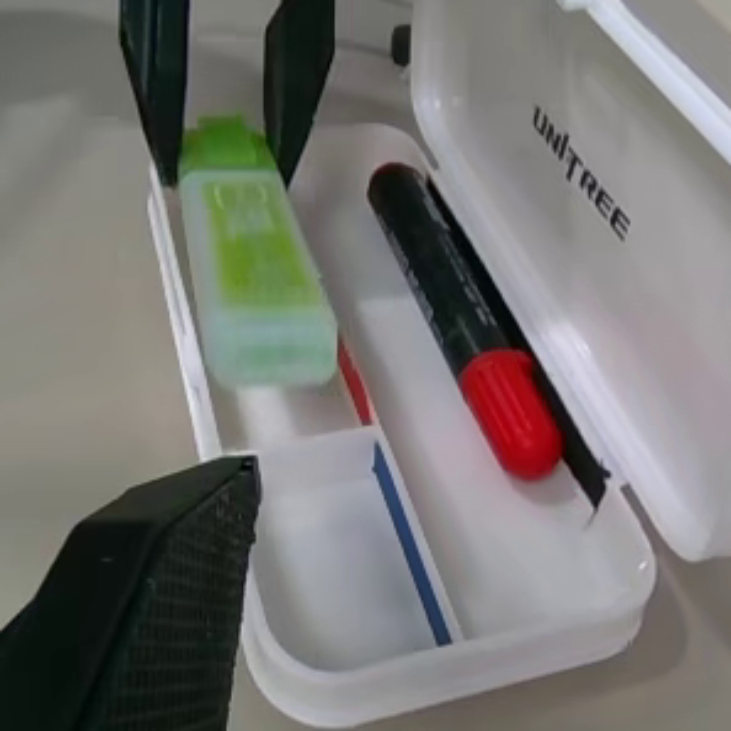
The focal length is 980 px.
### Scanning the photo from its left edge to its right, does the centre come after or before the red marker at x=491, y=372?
before

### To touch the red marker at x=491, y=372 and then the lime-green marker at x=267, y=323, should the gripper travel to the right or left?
left

